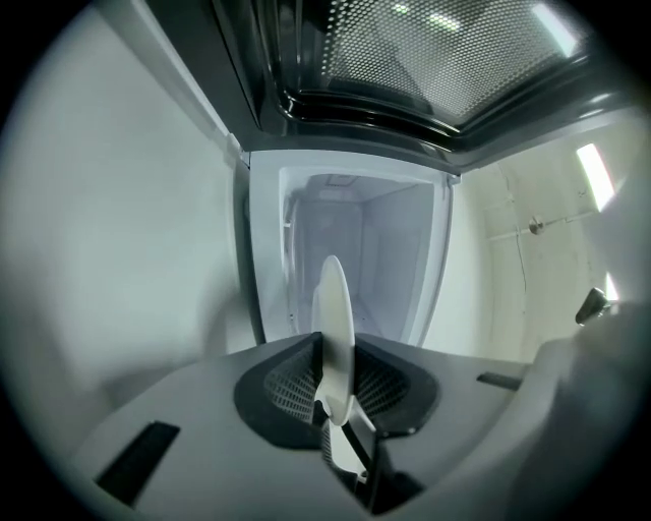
The picture puts pixel (320, 193) at a depth of 35.9 cm.
The camera sees the plate at pixel (334, 326) at a depth of 9.9 cm.
Measured point to point, pixel (197, 238) and the plate at pixel (334, 326) are 11.4 cm apart.
Looking through the camera, pixel (331, 147) is about 12.1 cm away.
The camera is separated from pixel (197, 238) by 8.9 cm.
